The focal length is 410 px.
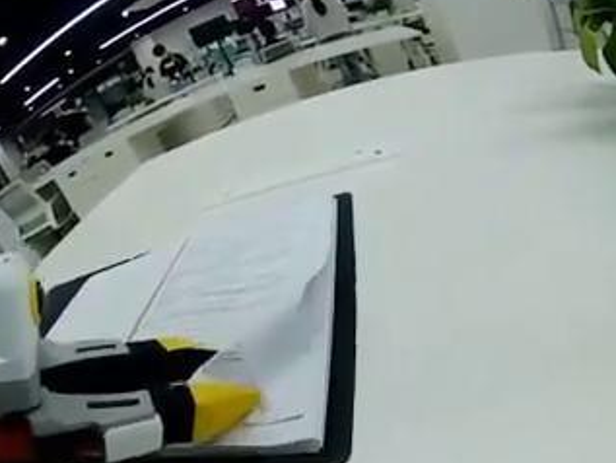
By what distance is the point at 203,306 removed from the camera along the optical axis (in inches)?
13.36

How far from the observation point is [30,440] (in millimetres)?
134

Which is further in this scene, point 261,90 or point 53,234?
point 53,234

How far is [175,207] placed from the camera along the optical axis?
0.66 m

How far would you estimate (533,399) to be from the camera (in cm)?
18.0

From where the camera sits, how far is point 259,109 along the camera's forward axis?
7.864 ft

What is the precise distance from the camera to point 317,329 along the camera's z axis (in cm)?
26.7

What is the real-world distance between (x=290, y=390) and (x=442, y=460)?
0.10m

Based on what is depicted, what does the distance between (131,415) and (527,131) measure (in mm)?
537

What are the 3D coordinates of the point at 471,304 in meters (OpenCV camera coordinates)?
(0.110, 0.042, 0.256)

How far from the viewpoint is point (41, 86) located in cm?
469.9

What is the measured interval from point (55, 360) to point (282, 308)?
0.542ft

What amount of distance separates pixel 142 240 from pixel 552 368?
55.2cm

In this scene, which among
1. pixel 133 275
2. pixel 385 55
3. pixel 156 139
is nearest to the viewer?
pixel 133 275

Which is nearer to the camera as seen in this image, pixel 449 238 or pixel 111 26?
pixel 449 238

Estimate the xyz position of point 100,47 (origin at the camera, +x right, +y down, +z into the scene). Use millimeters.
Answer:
(-2763, -2848, 5029)

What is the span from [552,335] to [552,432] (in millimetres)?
66

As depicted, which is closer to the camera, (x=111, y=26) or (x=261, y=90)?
(x=261, y=90)

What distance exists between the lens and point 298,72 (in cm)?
259.6

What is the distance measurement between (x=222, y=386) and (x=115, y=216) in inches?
26.79

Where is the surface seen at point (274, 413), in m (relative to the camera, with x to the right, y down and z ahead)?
(-0.016, 0.101, 0.213)

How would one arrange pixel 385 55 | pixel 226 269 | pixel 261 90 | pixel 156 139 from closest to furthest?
pixel 226 269, pixel 261 90, pixel 156 139, pixel 385 55

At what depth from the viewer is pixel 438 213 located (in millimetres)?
369
